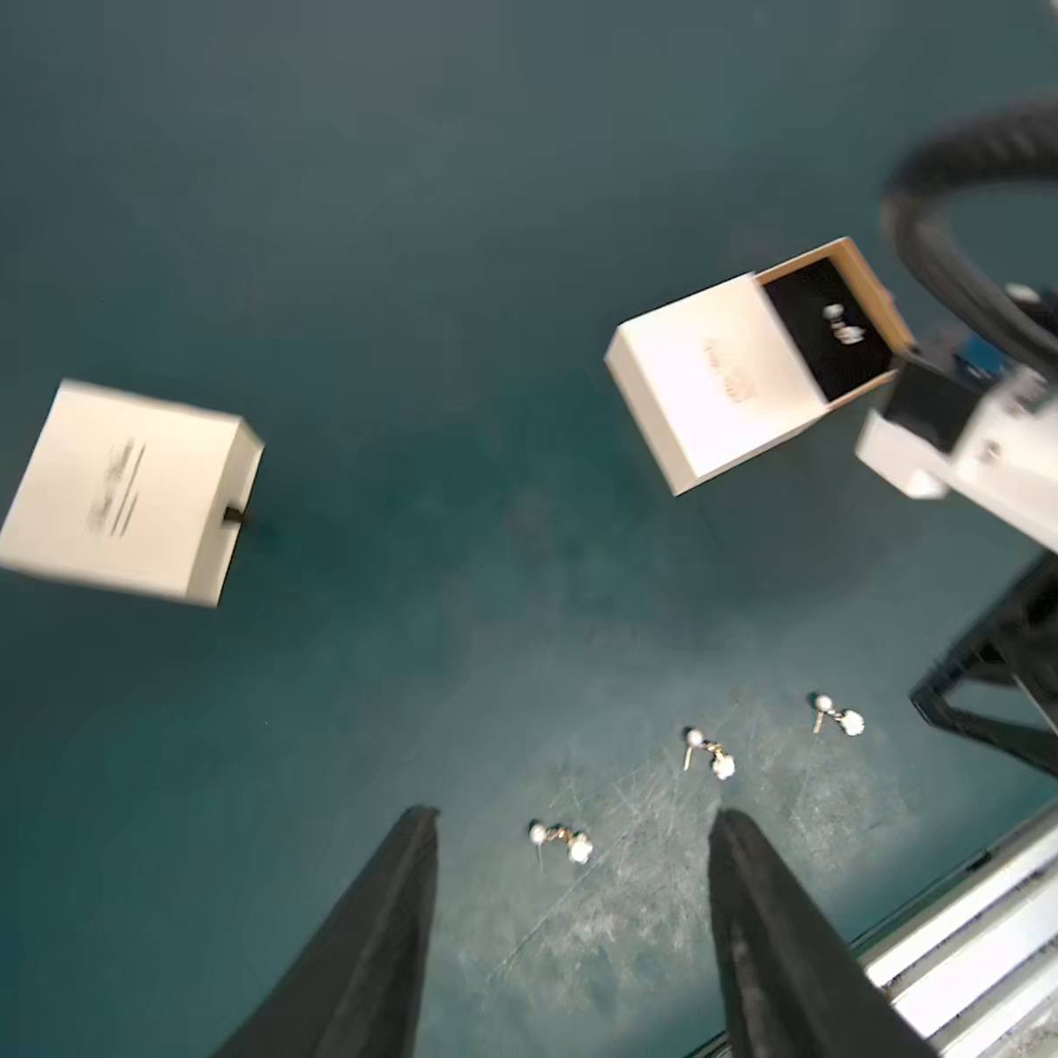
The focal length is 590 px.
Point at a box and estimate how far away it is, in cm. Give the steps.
Location: (139, 468)
Edges: (108, 587), (149, 399)
Span in the image = sqrt((149 - 108)**2 + (587 - 399)**2) = 192 px
Actual span ~ 8.3 cm
Distance = focal length * actual span / span in the image = 590 * 8.3 / 192 = 25.5 cm
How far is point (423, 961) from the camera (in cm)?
8.9
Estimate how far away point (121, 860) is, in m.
0.26
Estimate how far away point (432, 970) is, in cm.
26.9
